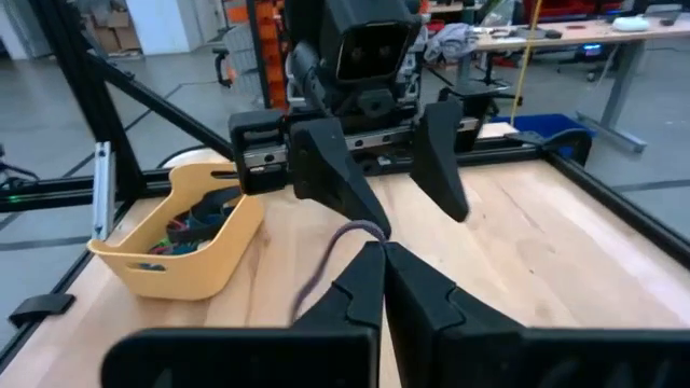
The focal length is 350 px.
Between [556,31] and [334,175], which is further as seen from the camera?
[556,31]

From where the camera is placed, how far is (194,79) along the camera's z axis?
163.47 inches

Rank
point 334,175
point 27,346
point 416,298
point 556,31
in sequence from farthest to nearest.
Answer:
point 556,31, point 27,346, point 334,175, point 416,298

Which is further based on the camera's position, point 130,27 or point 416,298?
point 130,27

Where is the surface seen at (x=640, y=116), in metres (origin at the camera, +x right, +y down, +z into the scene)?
(2.403, -0.648, 2.825)

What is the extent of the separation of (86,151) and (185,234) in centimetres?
293.9

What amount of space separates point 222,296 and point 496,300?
0.30 m

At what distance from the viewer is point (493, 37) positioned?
2.12 meters

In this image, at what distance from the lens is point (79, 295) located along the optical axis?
1.328 ft

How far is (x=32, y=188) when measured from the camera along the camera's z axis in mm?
581

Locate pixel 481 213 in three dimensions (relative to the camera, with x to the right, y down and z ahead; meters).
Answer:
(0.190, 0.025, 0.493)

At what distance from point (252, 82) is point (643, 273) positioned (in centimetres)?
250.0

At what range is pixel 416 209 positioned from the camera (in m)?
0.51

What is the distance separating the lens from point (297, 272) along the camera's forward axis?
0.42m

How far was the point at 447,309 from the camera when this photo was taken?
64 mm

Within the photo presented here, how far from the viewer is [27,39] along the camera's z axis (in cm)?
466.4

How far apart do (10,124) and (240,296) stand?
425.3 centimetres
